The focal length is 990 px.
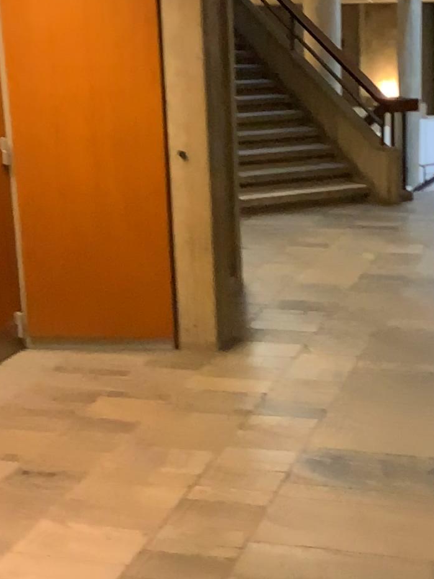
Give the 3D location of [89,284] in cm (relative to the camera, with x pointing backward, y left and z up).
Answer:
(-497, 63, 3)

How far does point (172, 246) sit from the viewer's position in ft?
15.9

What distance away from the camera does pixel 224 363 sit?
4669 mm

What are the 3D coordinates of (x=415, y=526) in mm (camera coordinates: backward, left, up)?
(-3101, -619, -738)

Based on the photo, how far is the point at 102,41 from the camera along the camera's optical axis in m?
4.63

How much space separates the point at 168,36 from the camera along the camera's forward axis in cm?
456

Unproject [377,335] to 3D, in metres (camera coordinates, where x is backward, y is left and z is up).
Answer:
(-4.89, -0.80, -0.23)

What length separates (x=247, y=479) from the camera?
11.4 ft

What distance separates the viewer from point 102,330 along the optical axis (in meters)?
5.02

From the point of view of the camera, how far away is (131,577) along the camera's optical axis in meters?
2.91

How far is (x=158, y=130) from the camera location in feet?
15.4

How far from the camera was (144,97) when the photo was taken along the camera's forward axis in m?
4.69
